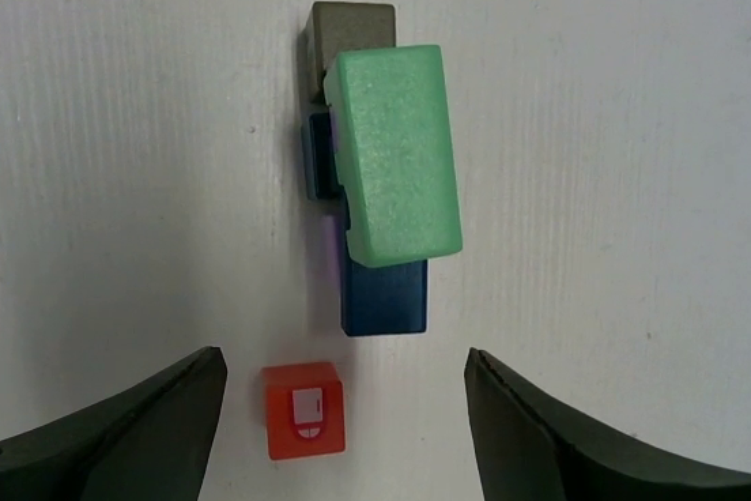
Between the grey block at pixel column 340, row 26 and the green block at pixel column 385, row 91, the object the gripper's fingertips would have to travel farther to reach is the grey block.
Along the image's vertical axis, the blue block at pixel column 321, row 185 is displaced from the green block at pixel column 385, row 91 in this direction: down.
The gripper backs away from the blue block at pixel column 321, row 185 by moving to the right.
